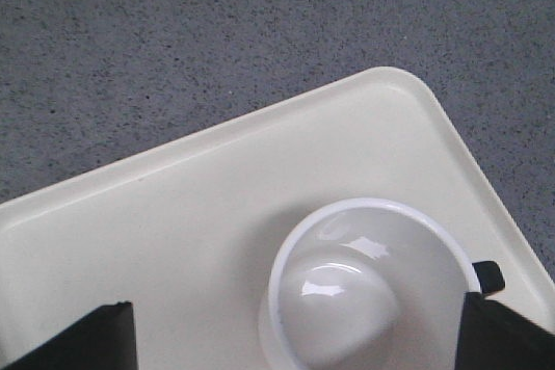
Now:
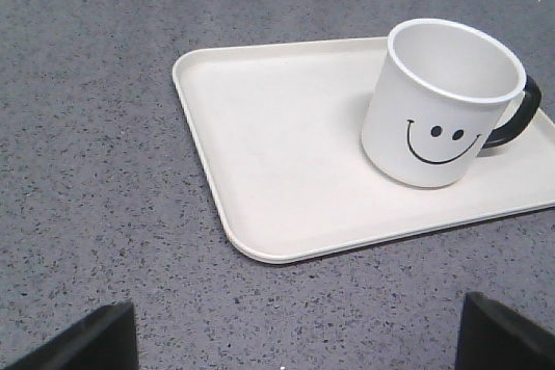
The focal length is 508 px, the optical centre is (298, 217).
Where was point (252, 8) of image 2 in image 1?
[81, 59]
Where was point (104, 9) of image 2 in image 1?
out of view
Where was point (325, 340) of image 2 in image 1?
out of view
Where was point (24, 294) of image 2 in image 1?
out of view
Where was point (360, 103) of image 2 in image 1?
[258, 242]
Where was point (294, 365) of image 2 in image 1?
out of view
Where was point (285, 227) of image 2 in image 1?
out of view
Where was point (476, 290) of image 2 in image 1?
out of view
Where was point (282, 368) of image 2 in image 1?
out of view
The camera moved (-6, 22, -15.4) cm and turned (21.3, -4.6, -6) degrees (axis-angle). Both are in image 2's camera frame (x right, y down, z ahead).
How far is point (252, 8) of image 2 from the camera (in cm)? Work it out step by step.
Match in image 1: (81, 59)
Lens distortion: small
Corrected for the turn = (81, 59) rotated by (-21.3, 4.6, 6) degrees = (144, 236)
Shift in y = 236 − 8 = 228 px
Pixels from centre = 236 − 217 = 19 px
Depth = (focal length × move down − pixels from centre × move ahead) ÷ shift = (508 × 22 − 19 × (-15.4)) ÷ 228 = (11176 − (-292.6)) ÷ 228 = 11468.6 ÷ 228 = 50.3 cm
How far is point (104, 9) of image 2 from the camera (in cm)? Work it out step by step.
Match in image 1: out of view, so can't triangulate
Depth ≈ 46.4 cm
